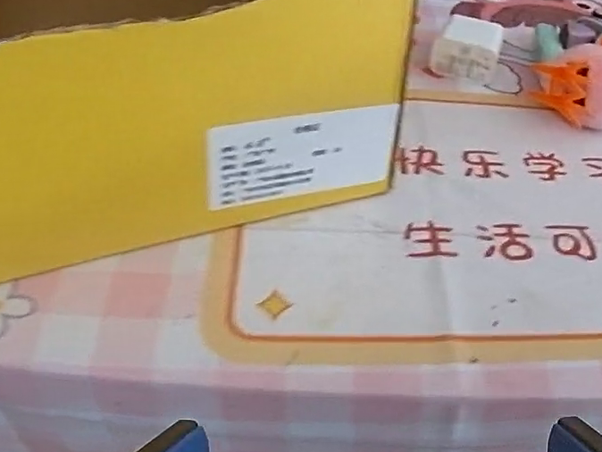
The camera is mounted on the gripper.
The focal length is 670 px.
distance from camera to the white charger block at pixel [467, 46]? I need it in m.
0.417 meters
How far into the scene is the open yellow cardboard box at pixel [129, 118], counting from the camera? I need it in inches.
9.6 inches
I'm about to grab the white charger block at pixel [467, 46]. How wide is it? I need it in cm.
4.4 centimeters
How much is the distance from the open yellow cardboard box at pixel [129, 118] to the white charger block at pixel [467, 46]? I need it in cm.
24.9 centimeters
